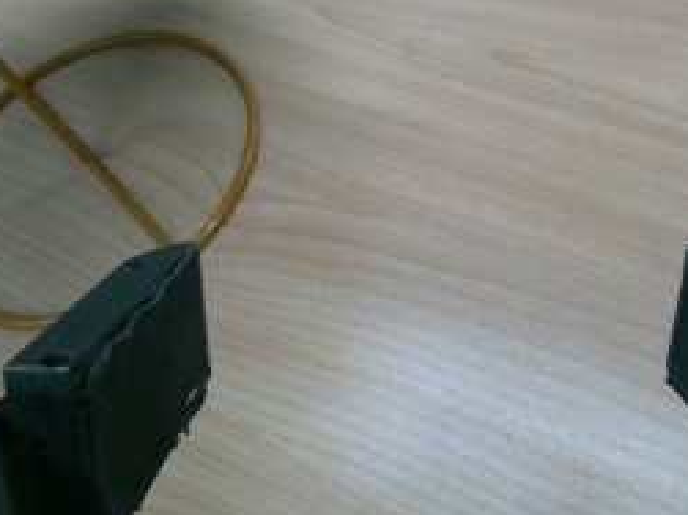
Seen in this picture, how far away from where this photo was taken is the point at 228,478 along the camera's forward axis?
0.197 m

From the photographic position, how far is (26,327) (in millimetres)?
240

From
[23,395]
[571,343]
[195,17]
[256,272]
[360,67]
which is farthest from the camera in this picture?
[195,17]

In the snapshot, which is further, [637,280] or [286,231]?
[286,231]

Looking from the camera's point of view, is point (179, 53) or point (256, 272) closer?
point (256, 272)

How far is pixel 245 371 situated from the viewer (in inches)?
8.36

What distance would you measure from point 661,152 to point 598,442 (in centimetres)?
10.8

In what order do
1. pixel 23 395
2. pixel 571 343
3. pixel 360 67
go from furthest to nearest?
pixel 360 67 → pixel 571 343 → pixel 23 395

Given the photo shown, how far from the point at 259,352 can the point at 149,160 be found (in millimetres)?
109

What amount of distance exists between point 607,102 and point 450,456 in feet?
0.480

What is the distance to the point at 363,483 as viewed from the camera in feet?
0.611

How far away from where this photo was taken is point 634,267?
0.635 ft

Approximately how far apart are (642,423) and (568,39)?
15.9 cm

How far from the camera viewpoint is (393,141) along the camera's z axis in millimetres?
241

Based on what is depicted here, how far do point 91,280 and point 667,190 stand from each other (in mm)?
222

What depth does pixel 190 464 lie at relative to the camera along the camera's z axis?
0.203 m

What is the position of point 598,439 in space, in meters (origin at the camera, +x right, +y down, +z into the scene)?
(0.076, 0.054, 0.174)

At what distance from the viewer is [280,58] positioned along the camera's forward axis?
0.916ft

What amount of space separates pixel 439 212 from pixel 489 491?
0.320 ft

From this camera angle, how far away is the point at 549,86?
0.770 ft

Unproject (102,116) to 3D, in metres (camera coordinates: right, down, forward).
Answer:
(-0.114, -0.067, 0.289)

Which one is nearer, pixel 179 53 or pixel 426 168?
pixel 426 168

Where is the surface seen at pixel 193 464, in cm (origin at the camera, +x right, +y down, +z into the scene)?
(-4.9, 6.8, 20.2)
